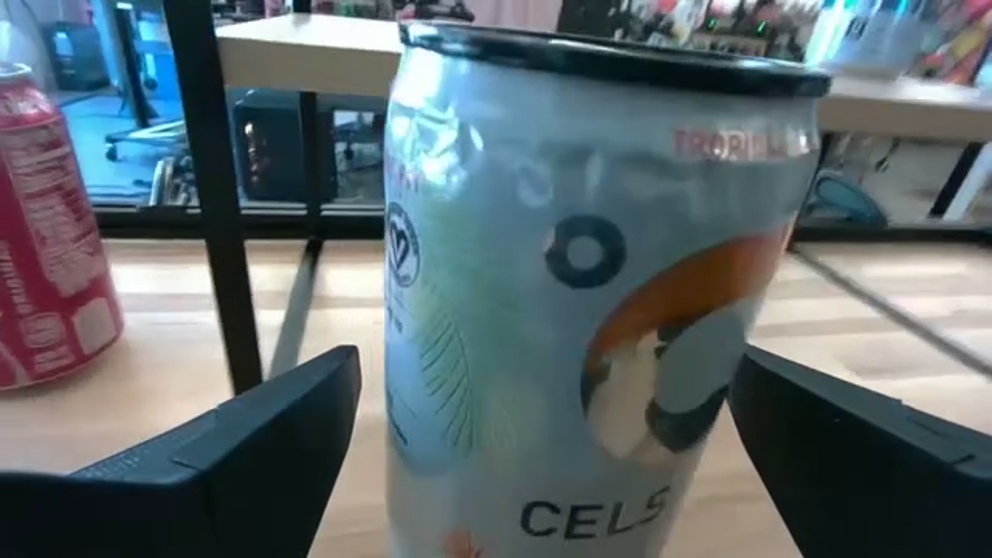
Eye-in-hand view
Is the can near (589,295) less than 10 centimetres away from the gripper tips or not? yes
